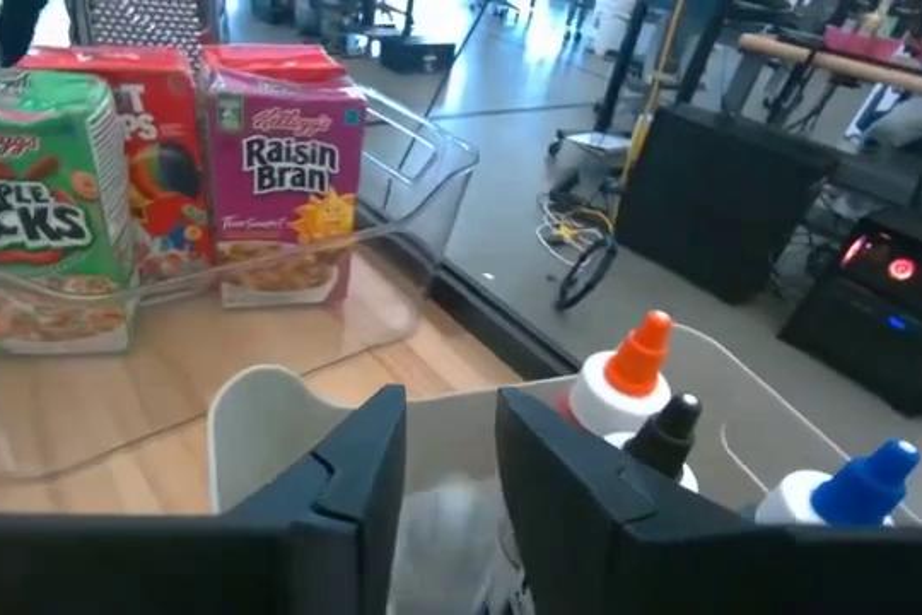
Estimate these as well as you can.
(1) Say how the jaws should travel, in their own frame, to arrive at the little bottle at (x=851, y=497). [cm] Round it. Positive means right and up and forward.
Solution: [11, -4, 2]
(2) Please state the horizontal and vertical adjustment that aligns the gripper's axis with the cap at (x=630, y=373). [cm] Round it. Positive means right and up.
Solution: [6, -2]
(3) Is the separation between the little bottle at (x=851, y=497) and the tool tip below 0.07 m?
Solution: No
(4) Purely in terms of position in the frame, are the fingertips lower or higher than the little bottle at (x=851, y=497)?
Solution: Higher
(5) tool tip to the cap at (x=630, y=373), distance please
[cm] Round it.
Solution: 8
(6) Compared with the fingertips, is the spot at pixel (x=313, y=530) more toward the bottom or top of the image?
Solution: Bottom
